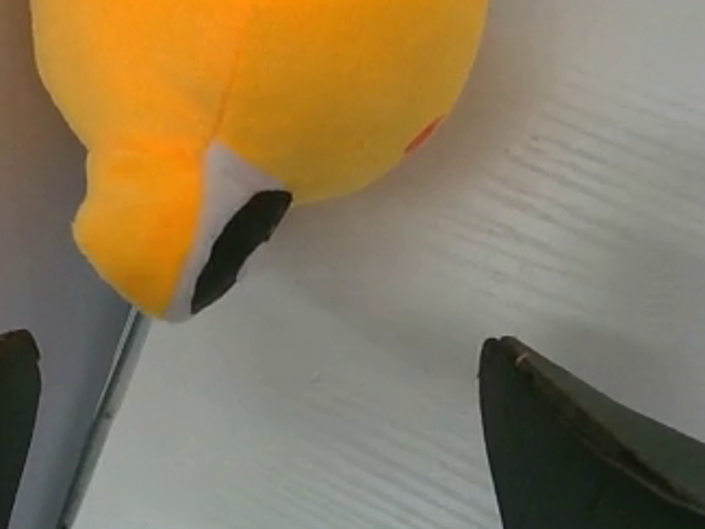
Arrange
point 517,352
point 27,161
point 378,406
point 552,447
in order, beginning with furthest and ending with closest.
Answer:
point 378,406 → point 27,161 → point 517,352 → point 552,447

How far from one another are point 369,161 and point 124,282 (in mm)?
53

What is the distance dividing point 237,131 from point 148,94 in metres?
0.017

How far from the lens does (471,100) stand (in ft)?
0.718

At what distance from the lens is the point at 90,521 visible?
0.848 ft

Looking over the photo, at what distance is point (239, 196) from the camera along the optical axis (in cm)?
15.1

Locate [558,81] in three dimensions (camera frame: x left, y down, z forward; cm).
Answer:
(-5.0, -4.5, 21.2)

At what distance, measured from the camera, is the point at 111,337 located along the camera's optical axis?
10.14 inches

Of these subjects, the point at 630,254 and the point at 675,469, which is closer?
the point at 675,469

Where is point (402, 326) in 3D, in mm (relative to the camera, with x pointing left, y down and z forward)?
(-13, 16, 226)

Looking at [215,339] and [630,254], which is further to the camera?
[215,339]

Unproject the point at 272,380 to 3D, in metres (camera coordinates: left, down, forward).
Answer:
(0.023, 0.032, 0.238)

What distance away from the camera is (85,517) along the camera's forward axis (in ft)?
0.850

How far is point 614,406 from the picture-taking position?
0.111 meters

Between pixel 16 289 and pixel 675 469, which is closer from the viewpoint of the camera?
pixel 675 469

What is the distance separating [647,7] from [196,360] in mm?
151

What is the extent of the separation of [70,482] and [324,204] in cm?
12.4

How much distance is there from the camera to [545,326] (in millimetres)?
214

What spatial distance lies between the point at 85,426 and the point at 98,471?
15 mm

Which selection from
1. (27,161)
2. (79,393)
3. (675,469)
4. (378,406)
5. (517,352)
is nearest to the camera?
(675,469)

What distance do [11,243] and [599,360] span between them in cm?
14.8

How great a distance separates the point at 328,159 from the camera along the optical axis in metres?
0.160

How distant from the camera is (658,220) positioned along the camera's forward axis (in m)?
0.205
